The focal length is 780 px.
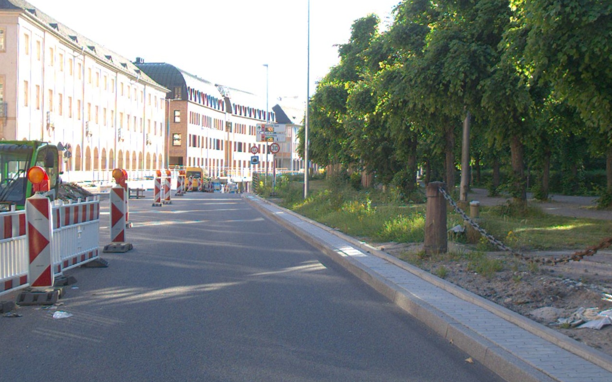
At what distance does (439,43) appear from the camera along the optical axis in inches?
917

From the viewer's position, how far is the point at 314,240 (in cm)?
1645

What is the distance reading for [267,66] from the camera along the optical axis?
183 ft

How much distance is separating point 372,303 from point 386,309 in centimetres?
35

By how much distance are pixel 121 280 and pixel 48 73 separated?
6177 centimetres

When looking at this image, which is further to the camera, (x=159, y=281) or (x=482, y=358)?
(x=159, y=281)

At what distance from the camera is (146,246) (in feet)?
52.0

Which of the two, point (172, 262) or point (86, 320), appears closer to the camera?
point (86, 320)

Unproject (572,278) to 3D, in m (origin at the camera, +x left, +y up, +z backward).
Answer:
(-2.95, -0.92, -8.86)

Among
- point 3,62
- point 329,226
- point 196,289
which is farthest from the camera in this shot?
point 3,62

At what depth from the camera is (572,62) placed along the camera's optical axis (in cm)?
1711

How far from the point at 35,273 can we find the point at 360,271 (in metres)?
4.72

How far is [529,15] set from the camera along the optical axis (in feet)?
52.8

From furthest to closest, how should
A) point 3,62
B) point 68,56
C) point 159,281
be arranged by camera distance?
point 68,56
point 3,62
point 159,281

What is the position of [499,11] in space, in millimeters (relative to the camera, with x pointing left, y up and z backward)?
(-5511, 4888, -22444)

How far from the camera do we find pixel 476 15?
23.6m

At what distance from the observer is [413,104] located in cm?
2597

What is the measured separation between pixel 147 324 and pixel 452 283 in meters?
3.68

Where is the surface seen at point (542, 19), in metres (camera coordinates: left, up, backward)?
(-4.82, 3.34, -16.12)

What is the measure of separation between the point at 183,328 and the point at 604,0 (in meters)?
12.2

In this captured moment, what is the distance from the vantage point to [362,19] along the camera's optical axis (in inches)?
2036

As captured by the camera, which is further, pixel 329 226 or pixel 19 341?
pixel 329 226

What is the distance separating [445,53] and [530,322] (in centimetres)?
1700
